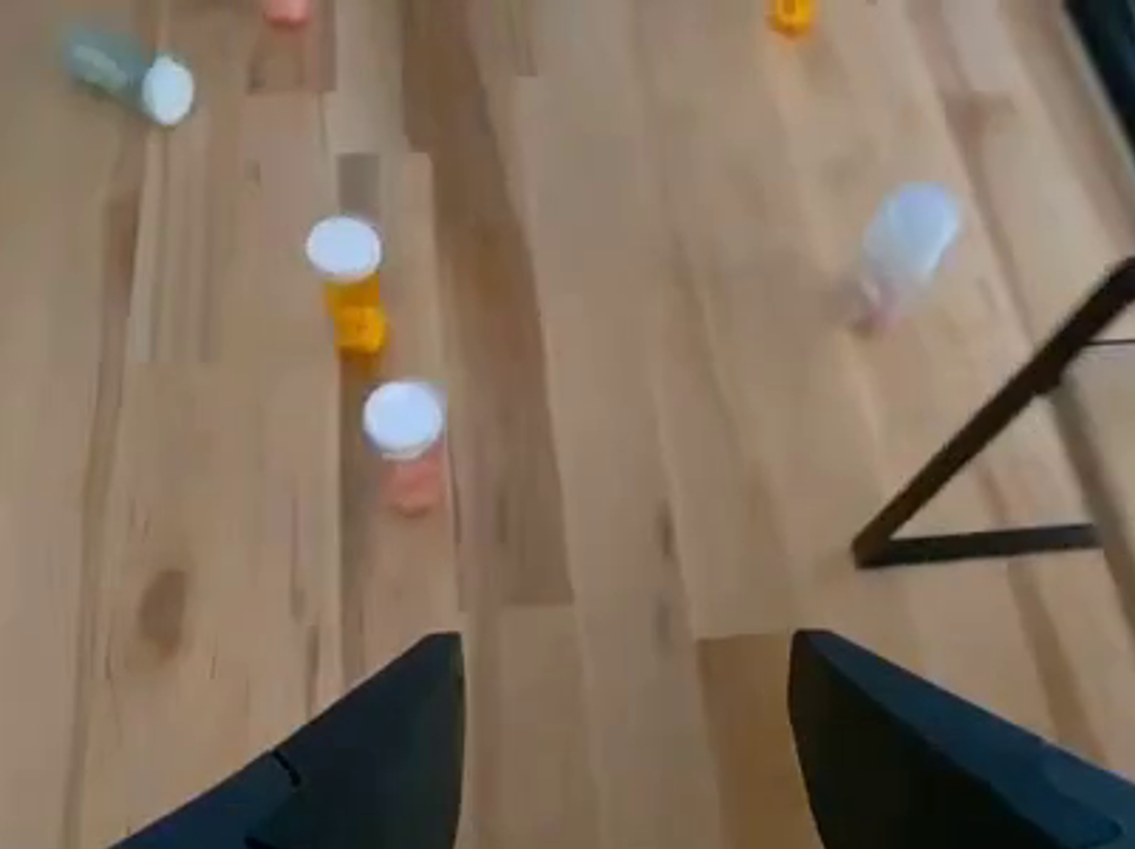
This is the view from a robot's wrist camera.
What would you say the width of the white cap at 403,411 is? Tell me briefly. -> Just about 0.026 meters.
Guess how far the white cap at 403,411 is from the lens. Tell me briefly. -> Somewhere near 0.308 meters.
